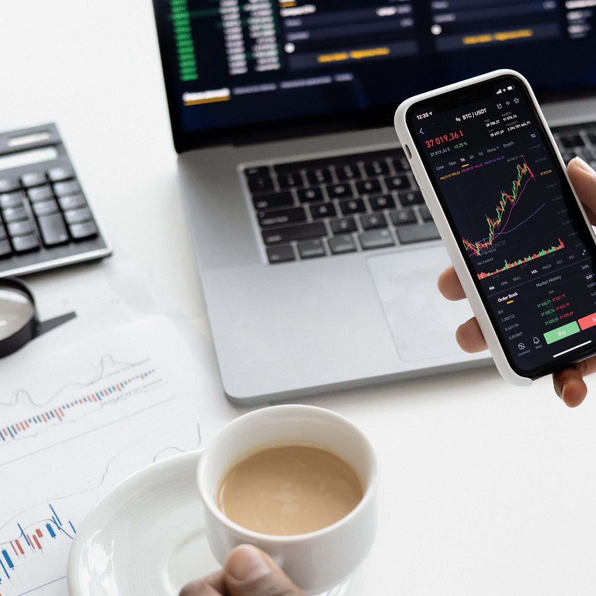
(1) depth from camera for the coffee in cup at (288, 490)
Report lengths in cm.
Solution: 54.2 centimeters
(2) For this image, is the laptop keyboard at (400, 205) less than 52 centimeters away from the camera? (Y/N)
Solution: N
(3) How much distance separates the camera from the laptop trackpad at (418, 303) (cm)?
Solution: 67.8 centimeters
